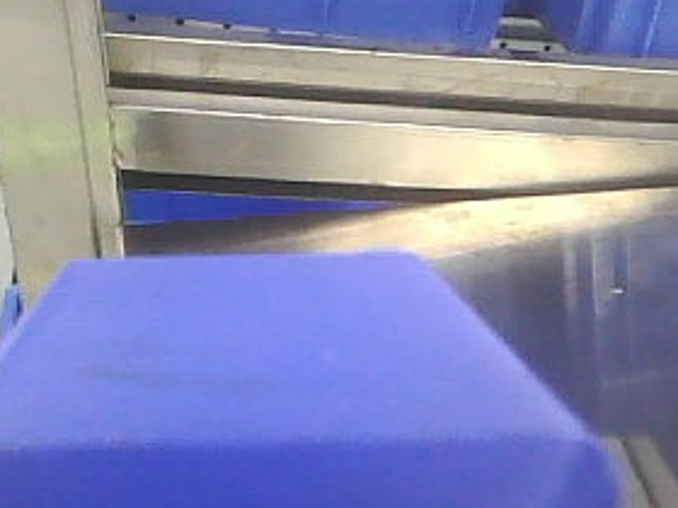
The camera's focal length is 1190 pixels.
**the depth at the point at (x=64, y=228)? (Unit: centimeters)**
Close to 64.8cm.

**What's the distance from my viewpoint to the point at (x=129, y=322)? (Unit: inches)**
It's 4.0in away.

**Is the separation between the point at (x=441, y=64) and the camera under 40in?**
Yes

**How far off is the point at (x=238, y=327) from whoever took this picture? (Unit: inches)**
Around 4.0in.

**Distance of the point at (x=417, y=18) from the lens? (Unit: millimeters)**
About 766mm from the camera.

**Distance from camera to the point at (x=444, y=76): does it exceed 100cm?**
No

